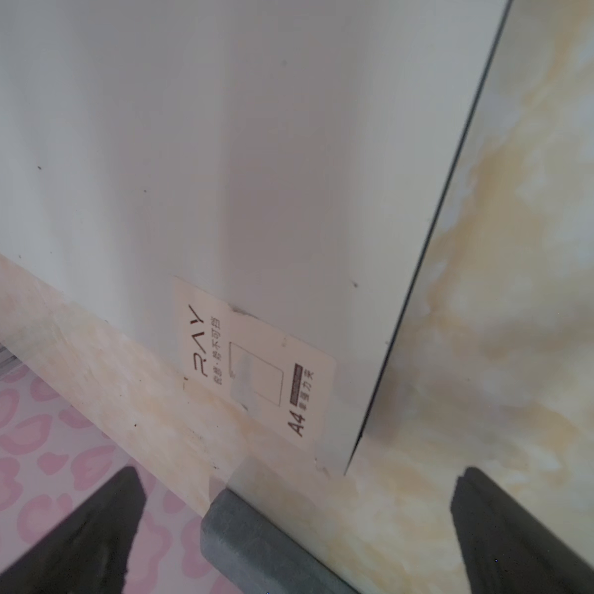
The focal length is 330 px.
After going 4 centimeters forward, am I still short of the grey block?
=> Yes
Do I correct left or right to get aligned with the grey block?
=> My answer: left.
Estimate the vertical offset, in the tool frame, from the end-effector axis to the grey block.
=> 18.5 centimeters down.
